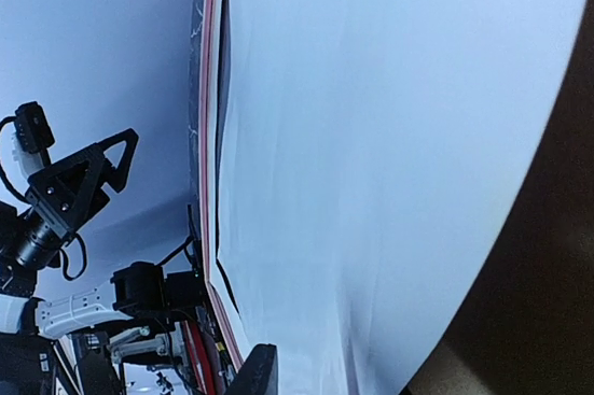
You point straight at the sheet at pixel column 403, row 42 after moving 2.8 cm to the right and 7.7 cm up.
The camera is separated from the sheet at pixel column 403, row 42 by 11.1 cm.
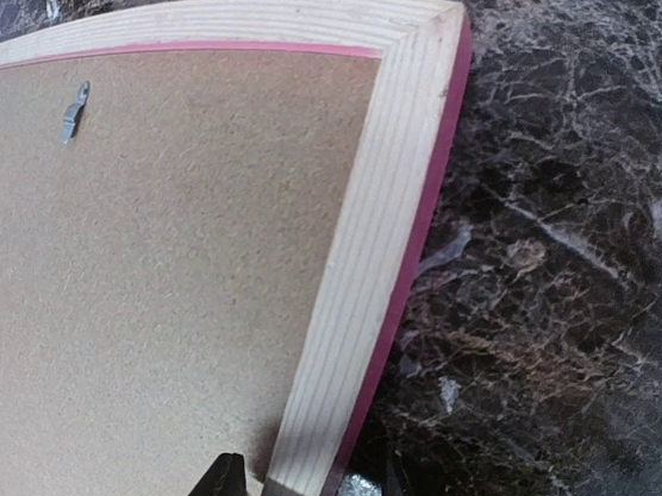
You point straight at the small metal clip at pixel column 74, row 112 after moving 9.7 cm to the left and 8.3 cm up.
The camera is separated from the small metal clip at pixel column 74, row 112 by 13.7 cm.
